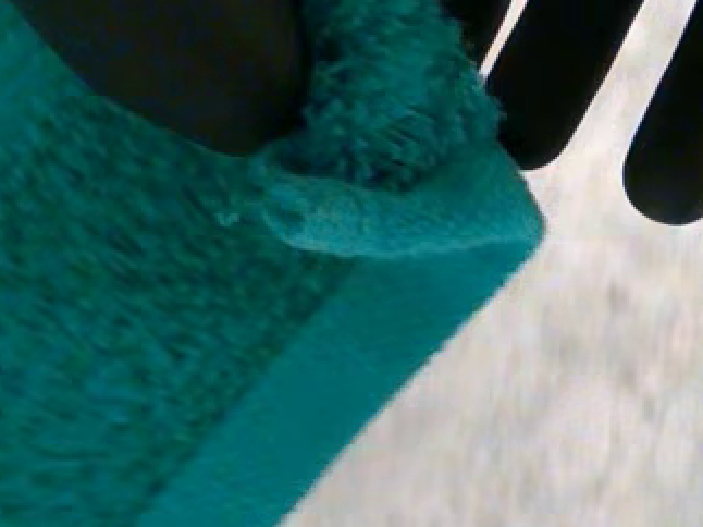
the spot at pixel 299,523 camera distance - 518 millimetres
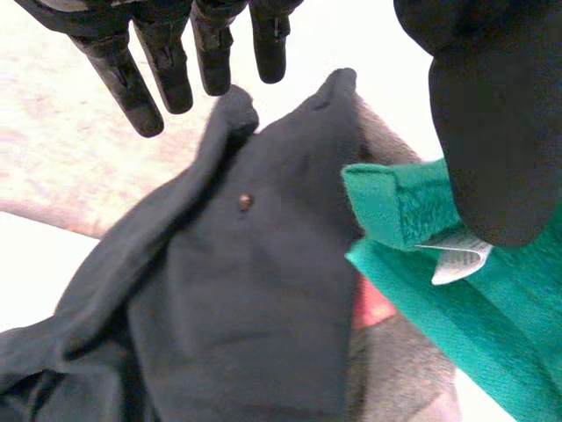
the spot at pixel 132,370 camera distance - 226 millimetres
